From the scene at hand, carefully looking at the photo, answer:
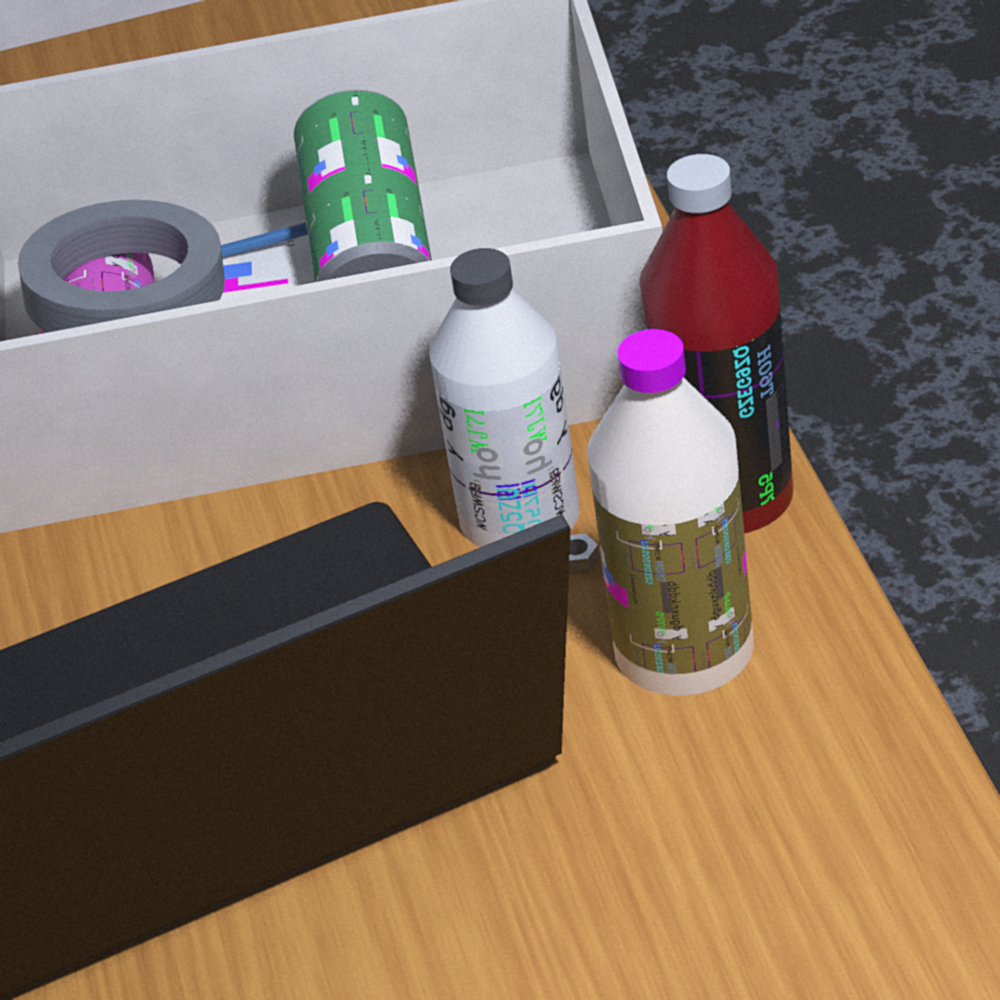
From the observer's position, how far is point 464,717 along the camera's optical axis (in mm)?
1277

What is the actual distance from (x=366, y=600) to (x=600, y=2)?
6.847 feet

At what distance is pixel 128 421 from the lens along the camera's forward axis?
1503 mm

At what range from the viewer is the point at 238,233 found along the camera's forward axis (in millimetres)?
1720

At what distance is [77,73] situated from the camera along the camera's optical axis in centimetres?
165.8

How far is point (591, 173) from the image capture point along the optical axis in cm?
172.1

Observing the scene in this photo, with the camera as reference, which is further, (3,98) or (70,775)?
(3,98)

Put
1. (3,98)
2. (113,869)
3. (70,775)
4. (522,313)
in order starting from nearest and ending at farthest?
(70,775) → (113,869) → (522,313) → (3,98)

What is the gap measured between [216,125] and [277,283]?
0.125m

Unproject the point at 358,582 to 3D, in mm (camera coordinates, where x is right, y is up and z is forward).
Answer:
(-73, -42, 1454)

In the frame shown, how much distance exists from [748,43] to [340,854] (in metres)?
1.886

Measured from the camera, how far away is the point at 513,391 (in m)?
1.404

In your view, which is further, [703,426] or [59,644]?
[59,644]

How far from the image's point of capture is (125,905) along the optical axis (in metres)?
1.269

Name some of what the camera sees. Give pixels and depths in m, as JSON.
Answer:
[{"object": "can", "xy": [359, 185], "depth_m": 1.561}]

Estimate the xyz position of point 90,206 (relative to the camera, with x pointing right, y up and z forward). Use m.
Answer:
(-0.232, 0.166, 1.600)

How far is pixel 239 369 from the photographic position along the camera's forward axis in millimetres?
1491

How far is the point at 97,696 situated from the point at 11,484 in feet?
0.528
